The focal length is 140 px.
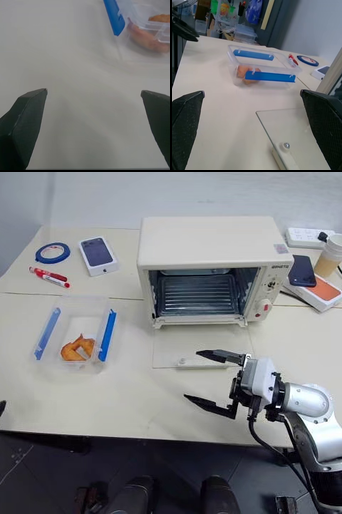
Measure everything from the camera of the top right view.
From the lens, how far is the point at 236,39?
3.750 ft

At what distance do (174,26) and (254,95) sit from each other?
28.2 centimetres

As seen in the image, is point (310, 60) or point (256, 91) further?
point (310, 60)

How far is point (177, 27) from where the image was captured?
36.2 cm

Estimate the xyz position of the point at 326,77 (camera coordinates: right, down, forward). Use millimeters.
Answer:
(138, -15, 290)

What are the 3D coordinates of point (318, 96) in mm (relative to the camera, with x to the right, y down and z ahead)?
(35, 7, 82)

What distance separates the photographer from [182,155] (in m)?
0.063

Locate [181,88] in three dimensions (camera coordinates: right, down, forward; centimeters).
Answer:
(-15.9, 0.7, 28.5)

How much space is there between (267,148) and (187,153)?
0.175 m

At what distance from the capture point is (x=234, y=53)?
1.361 feet

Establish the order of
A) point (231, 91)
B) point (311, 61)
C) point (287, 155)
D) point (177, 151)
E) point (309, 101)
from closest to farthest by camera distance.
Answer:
point (177, 151) → point (309, 101) → point (287, 155) → point (231, 91) → point (311, 61)

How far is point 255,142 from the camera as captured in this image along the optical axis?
0.225m

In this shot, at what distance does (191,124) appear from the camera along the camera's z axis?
0.074m

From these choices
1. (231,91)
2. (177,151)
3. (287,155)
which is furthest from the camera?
(231,91)

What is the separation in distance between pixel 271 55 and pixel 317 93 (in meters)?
0.401

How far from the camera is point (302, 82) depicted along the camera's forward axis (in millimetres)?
496

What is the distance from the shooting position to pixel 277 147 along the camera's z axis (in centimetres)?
21.0

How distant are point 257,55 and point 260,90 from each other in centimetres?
14.0

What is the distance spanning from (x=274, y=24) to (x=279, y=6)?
0.378 feet

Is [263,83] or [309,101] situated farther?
[263,83]

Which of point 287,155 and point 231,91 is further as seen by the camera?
point 231,91

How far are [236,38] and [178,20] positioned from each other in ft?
2.636

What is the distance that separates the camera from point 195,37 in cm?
40.0
